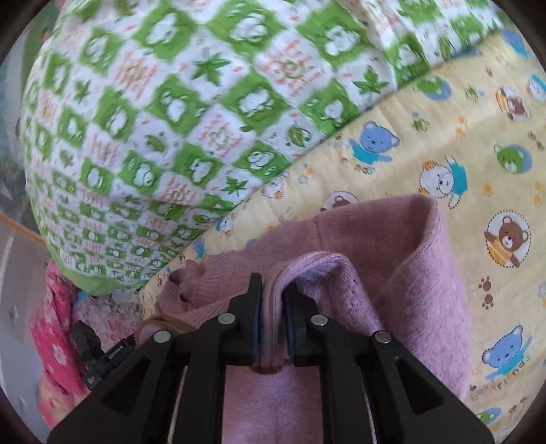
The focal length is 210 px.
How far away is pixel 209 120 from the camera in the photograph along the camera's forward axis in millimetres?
134

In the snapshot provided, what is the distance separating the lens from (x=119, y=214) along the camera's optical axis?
205 millimetres

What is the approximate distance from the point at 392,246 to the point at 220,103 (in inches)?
5.47

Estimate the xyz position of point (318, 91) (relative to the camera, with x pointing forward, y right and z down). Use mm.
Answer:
(120, 32, -91)

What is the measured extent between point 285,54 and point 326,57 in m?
0.026

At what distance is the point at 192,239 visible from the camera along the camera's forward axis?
0.269 metres

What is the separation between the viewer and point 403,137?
106 mm

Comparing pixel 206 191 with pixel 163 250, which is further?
pixel 163 250

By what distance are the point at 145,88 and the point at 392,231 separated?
17.9 cm

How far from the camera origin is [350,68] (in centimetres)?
10.3

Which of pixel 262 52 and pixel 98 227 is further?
pixel 98 227

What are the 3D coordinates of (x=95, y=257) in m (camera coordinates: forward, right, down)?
(0.290, -0.330, 0.060)

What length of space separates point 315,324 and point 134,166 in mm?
183

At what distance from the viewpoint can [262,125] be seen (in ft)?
0.467

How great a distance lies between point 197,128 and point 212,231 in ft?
0.405

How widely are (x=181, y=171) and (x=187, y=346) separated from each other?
148 millimetres

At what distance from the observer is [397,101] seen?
10.7cm

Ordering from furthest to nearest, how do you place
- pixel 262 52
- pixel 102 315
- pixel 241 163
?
pixel 102 315, pixel 241 163, pixel 262 52

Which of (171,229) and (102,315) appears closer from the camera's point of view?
(171,229)

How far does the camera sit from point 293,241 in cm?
14.6

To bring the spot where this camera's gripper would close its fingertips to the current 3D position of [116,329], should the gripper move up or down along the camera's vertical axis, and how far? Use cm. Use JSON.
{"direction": "down", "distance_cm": 26.6}

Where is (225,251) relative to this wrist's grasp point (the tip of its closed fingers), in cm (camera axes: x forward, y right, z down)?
(6.8, -4.5, -1.1)

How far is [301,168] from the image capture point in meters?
0.162

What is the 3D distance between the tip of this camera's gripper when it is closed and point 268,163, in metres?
0.101

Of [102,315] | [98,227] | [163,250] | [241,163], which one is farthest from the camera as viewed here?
[102,315]

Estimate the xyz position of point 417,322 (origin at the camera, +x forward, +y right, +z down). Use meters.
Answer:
(0.062, 0.058, 0.039)

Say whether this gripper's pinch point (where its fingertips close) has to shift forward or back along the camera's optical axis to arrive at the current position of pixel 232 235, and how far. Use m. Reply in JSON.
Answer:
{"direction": "forward", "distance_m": 0.080}
